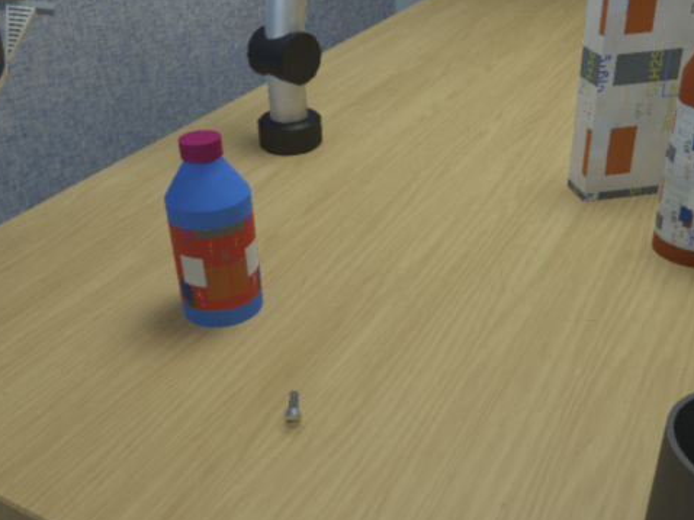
Along the camera's viewing axis, the box near column 636, row 77 is 67.7 centimetres out.
For the point at column 633, row 74 versus the point at column 188, row 173, the deeper object is the point at column 633, row 74.
Depth-wise, of the point at column 323, row 60 and the point at column 648, row 514, the nearer is the point at column 648, row 514.
The distance from the camera to the point at column 580, row 156 comes out to 72.4 centimetres.
From the lens, the point at column 630, row 159 is about 71.5 centimetres away.
The estimated distance from the box near column 636, row 77 to the point at column 580, row 156 is 8.4 centimetres.
The distance separating the point at column 633, row 74 and the point at column 630, row 159 is roughly 7.8 centimetres.
The distance separating the point at column 188, row 173 and the point at column 323, row 60 is roughly 70.6 centimetres.
